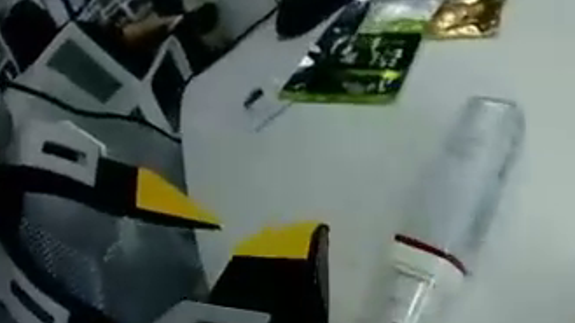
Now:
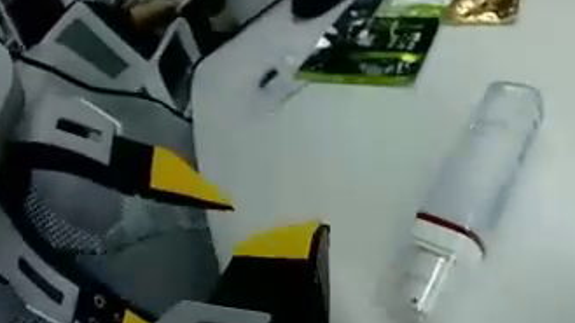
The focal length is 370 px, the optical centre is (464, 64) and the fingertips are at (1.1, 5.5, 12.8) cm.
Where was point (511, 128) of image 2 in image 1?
[490, 145]
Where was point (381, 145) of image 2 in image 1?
[364, 164]
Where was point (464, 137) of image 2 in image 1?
[443, 155]
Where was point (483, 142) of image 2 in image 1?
[462, 160]
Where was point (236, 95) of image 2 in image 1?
[223, 115]
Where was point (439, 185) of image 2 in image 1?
[418, 207]
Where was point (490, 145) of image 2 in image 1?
[469, 163]
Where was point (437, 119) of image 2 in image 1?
[418, 137]
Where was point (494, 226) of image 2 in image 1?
[475, 247]
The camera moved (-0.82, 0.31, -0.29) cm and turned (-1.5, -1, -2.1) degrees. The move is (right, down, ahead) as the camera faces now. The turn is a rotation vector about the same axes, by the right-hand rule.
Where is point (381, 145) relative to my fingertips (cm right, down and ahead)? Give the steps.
Match in image 1: (364, 164)
Lens distortion: too large to triangulate
Depth by eye: about 20.5 cm
Right of the camera: about -4.8 cm
Down from the camera: about 4.7 cm
Offset = (right, down, depth) - fingertips = (-4.8, 4.7, 20.5) - (1.1, 5.5, 12.8) = (-5.9, -0.8, 7.7) cm
Would closing now pinch that exact spot? no
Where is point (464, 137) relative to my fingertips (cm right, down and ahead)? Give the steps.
Match in image 1: (443, 155)
Lens distortion: small
With the camera's turn undone = (443, 155) rotated by (1.5, 1, 2.1) degrees = (446, 144)
Parallax in x = 446 - 464 = -18 px
Pixels from centre = 446 - 464 = -18 px
Depth = (focal length * move right - pixels from centre * move ahead) / parallax = (370 * (-0.82) - (-18) * (-0.29)) / (-18) = (-303.4 - 5.22) / (-18) = -308.62 / (-18) = 17.1 cm
Right of the camera = (x - centre x) * depth / focal length = (464 - 464) * 17.1 / 370 = 0.0 cm
Down from the camera = (y - centre y) * depth / focal length = (137 - 64) * 17.1 / 370 = 3.4 cm
Offset = (right, down, depth) - fingertips = (0.0, 3.4, 17.1) - (1.1, 5.5, 12.8) = (-1.1, -2.1, 4.3) cm
Would closing now pinch that exact spot? no
